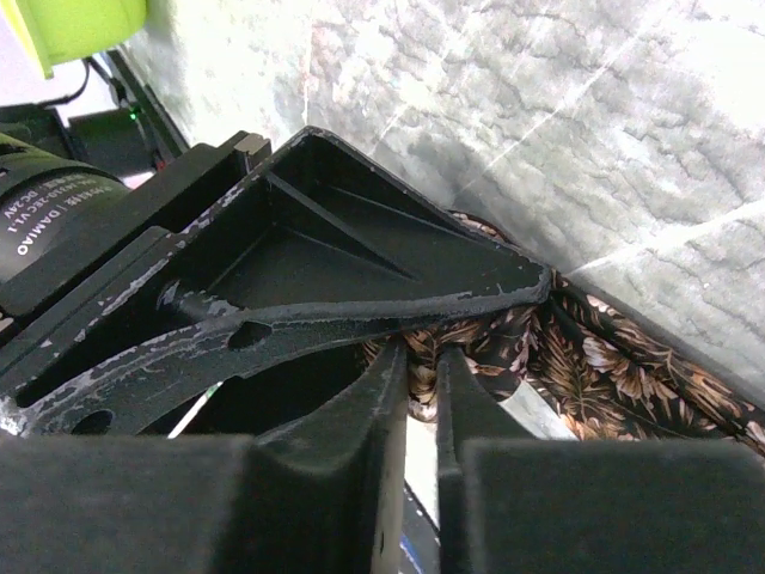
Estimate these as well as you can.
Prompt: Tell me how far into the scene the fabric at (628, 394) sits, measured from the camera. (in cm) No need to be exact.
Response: Depth: 14 centimeters.

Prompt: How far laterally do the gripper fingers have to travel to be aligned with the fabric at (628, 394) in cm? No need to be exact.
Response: About 5 centimeters right.

